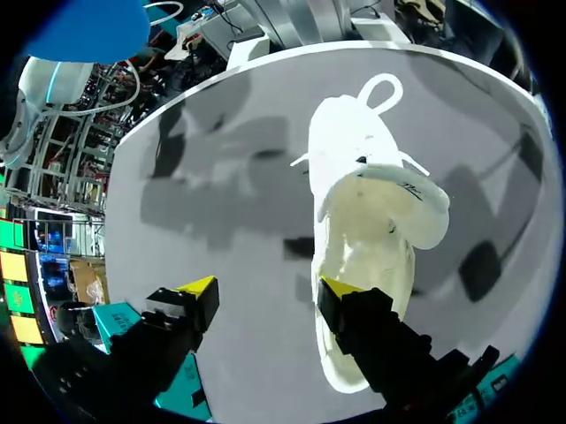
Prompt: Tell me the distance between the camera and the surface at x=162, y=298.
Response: 0.065 metres

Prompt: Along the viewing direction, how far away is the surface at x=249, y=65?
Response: 0.309 metres

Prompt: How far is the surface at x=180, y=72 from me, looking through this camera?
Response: 1.711 metres

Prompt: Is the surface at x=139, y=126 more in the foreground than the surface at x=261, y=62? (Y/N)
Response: N

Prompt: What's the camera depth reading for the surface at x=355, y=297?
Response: 0.075 metres

